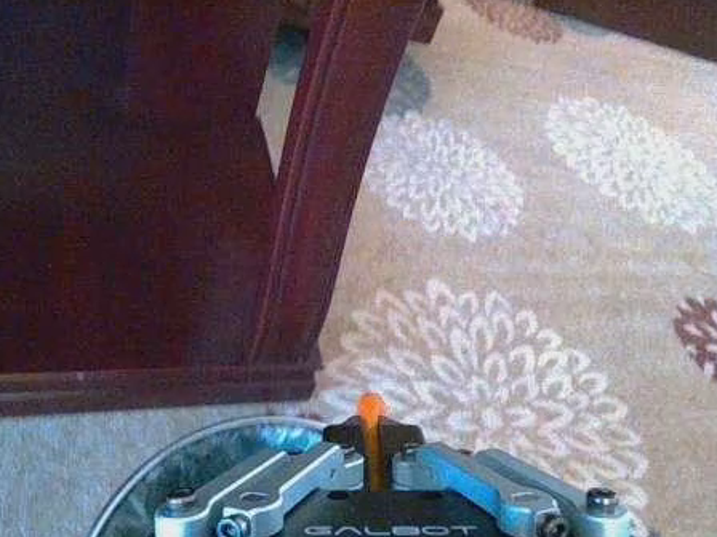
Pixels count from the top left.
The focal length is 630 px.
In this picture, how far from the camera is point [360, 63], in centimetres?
46.6 centimetres
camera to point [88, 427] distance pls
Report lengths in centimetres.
62.3 centimetres
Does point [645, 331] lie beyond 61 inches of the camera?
nope
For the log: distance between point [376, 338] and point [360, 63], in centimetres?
42.7 centimetres
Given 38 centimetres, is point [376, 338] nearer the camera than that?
nope
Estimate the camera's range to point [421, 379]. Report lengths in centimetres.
79.5 centimetres
